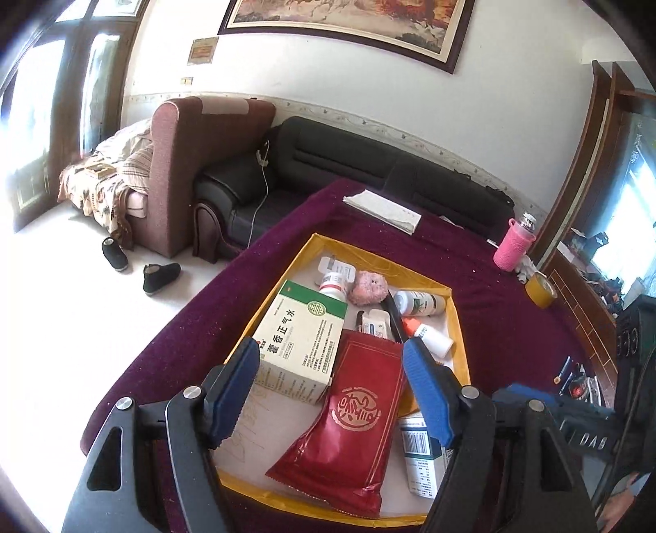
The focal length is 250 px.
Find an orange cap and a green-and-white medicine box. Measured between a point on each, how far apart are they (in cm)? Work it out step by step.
Orange cap: at (411, 326), depth ≈ 29.5 cm
Green-and-white medicine box: at (301, 345), depth ≈ 19.7 cm
Offset across the image ≈ 12.4 cm
Depth offset = 29.5 − 19.7 = 9.8 cm
Straight-line distance = √(offset across the image² + depth offset²) = √(12.4² + 9.8²) = 15.8 cm
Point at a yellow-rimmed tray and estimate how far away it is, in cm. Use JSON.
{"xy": [455, 330], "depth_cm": 28.5}
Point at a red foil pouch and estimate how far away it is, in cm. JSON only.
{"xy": [349, 422], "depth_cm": 16.4}
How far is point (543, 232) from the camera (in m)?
1.308
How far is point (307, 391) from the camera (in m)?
0.185
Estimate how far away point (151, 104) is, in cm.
158.8
